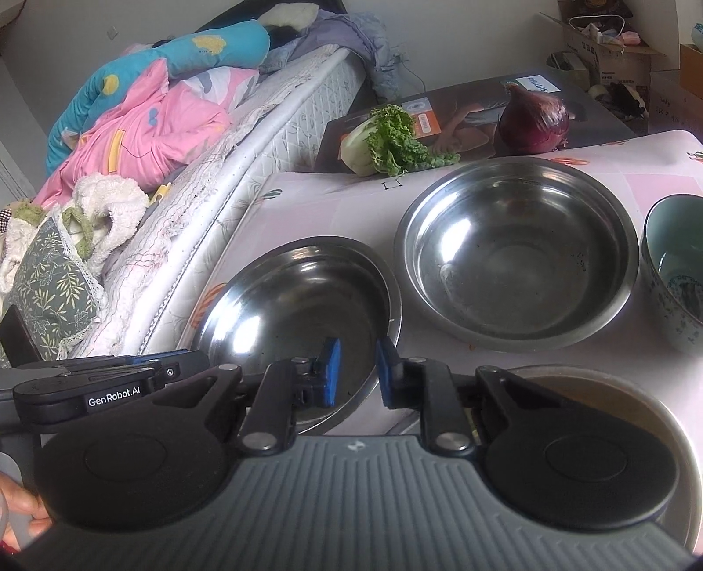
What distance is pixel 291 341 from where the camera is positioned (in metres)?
0.22

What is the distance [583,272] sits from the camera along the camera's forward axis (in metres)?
0.19

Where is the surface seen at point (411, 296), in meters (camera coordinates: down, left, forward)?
(0.016, -0.033, 0.193)

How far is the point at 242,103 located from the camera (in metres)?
0.85

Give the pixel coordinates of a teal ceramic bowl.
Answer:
[677,272]

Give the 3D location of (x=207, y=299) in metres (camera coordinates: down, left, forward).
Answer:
(0.035, 0.167, 0.344)

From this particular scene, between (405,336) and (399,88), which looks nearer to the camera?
(405,336)

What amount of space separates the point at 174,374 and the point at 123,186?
49.3cm

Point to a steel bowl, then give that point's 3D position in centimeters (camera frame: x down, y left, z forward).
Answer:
(615, 391), at (6.0, -12.7, 11.5)

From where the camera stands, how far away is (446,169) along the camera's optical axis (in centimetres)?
36.1

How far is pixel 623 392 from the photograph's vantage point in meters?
0.11

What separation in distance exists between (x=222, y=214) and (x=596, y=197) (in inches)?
21.11

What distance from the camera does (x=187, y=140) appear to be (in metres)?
0.61

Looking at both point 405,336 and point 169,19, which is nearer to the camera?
point 405,336

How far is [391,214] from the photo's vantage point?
12.53 inches

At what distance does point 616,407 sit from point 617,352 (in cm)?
5.7

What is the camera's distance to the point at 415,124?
1.781 ft

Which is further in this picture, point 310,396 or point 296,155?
point 296,155

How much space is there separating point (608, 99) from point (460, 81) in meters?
0.75
